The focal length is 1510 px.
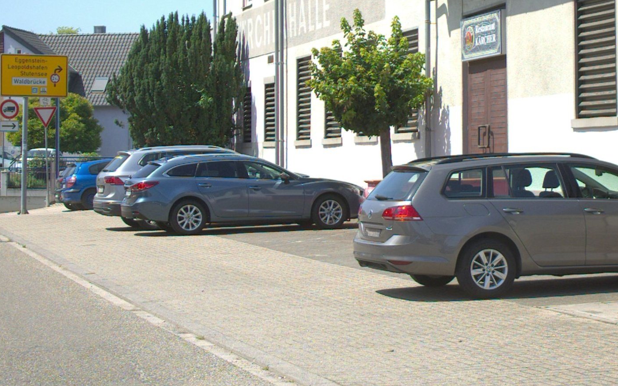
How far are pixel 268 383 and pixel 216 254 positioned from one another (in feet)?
39.9

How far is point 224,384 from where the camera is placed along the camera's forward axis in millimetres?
10516

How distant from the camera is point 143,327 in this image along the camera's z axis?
1381 centimetres

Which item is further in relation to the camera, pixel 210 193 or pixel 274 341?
pixel 210 193

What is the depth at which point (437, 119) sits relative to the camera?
29.1 meters

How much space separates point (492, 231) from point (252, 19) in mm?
28407

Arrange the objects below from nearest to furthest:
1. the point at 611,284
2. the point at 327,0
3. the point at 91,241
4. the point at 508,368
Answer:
the point at 508,368, the point at 611,284, the point at 91,241, the point at 327,0

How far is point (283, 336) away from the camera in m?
12.9

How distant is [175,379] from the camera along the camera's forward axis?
1062 cm

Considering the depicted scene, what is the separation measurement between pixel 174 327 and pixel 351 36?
20.9m

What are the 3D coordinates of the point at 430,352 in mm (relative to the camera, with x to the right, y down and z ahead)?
(944, 1223, 11711)

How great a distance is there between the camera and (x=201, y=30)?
41939 mm

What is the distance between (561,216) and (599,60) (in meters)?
7.37

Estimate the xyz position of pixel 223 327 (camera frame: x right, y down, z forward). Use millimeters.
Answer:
(-763, 1199, 13568)

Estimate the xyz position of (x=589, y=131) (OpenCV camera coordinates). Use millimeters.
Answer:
(4255, -929, 22858)

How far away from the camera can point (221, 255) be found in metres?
22.3

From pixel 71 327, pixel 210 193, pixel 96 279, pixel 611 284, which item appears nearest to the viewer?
pixel 71 327

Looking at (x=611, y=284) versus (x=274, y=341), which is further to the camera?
(x=611, y=284)

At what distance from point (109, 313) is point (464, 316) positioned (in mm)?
3530

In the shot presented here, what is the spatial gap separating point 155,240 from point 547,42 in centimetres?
741

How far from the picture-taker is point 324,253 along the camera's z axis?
73.1 feet

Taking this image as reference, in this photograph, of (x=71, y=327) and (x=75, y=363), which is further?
(x=71, y=327)

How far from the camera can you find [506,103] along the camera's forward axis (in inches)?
1024
